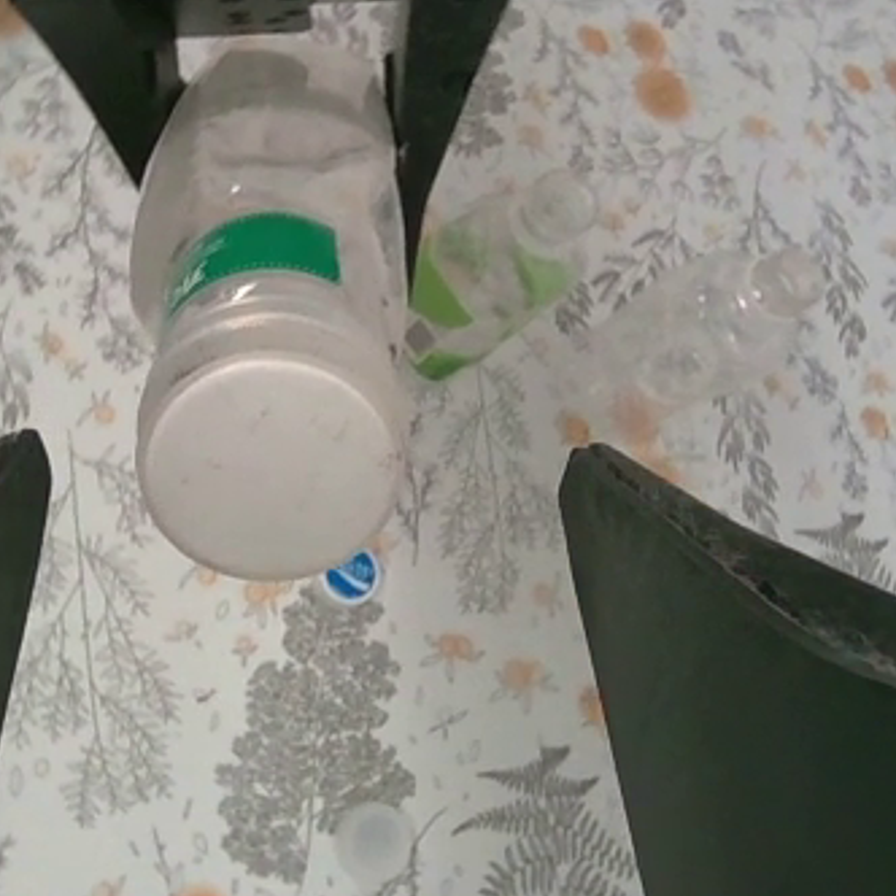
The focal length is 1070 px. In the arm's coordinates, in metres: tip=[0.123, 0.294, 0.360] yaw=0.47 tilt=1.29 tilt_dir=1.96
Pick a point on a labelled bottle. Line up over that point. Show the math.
Labelled bottle: pixel (255, 265)
Going straight down, the gripper lands at: (294, 470)
Offset right in the picture ≈ -0.005 m
Offset up in the picture ≈ 0.036 m
Picture right, in the arm's axes = (cos(yaw), sin(yaw)) = (cos(0.47), sin(0.47)) = (0.892, 0.453)
Picture up, in the arm's axes = (-sin(yaw), cos(yaw)) = (-0.453, 0.892)
Move = offset right × picture right + offset up × picture up = -0.005 × (0.892, 0.453) + 0.036 × (-0.453, 0.892) = (-0.021, 0.030) m
Goal = tip + move = (0.123, 0.294) + (-0.021, 0.030) = (0.102, 0.324) m
Distance to move = √((-0.021)² + 0.030²) = 0.037 m
Lined up before the move (within 0.02 m)? 0.037 ≥ 0.02, so no
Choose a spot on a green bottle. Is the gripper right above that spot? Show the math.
Green bottle: pixel (487, 265)
Going straight down, the gripper lands at: (294, 470)
Offset right in the picture ≈ 0.141 m
Offset up in the picture ≈ 0.159 m
Picture right, in the arm's axes = (cos(yaw), sin(yaw)) = (cos(0.47), sin(0.47)) = (0.892, 0.453)
Picture up, in the arm's axes = (-sin(yaw), cos(yaw)) = (-0.453, 0.892)
Move = offset right × picture right + offset up × picture up = 0.141 × (0.892, 0.453) + 0.159 × (-0.453, 0.892) = (0.054, 0.206) m
Goal = tip + move = (0.123, 0.294) + (0.054, 0.206) = (0.177, 0.500) m
Distance to move = √(0.054² + 0.206²) = 0.213 m
Lined up (within 0.02 m)? 0.213 ≥ 0.02, so no
